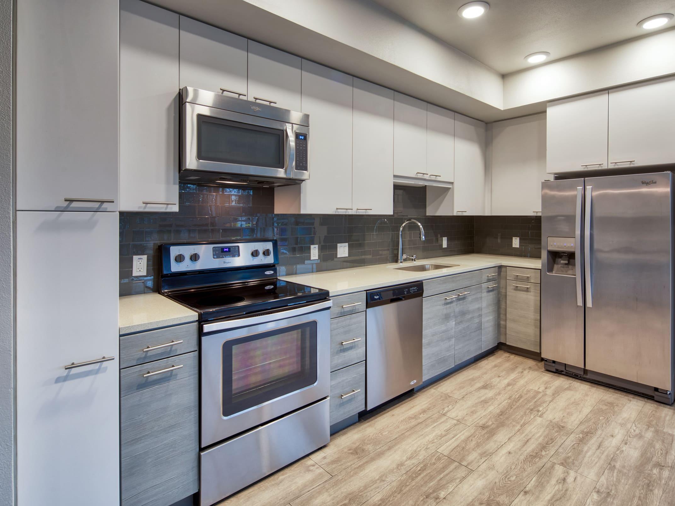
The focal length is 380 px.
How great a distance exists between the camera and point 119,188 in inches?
61.0

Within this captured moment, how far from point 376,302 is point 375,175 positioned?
39.4 inches

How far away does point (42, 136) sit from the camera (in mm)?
1296

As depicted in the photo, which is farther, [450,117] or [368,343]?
[450,117]

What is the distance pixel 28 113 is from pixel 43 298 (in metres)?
0.62

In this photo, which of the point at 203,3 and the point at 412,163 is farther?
the point at 412,163

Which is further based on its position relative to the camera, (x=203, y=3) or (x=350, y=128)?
(x=350, y=128)

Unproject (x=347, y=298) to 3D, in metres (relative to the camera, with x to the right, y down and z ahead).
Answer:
(0.06, 0.27, 2.27)

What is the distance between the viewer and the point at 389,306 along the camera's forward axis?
2.51 metres

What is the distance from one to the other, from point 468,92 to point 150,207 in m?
2.63

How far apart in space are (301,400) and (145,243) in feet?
3.91

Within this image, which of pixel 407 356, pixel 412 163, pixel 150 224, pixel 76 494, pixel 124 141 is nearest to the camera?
pixel 76 494

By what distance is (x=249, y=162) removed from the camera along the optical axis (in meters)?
2.05

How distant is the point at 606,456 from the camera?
208cm

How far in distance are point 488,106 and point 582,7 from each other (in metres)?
1.09

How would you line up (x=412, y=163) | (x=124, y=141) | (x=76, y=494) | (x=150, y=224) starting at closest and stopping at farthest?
(x=76, y=494) < (x=124, y=141) < (x=150, y=224) < (x=412, y=163)

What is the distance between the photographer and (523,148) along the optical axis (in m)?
3.79

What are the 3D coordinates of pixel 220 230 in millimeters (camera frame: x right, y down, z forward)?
(-712, -138, 2341)

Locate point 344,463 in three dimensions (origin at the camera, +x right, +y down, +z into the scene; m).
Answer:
(0.04, 1.12, 2.03)

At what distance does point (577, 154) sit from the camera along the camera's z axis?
3.23 metres

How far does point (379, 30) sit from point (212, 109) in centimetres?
125

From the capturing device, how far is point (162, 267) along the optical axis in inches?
81.3

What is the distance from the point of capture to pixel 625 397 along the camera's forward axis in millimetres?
2808
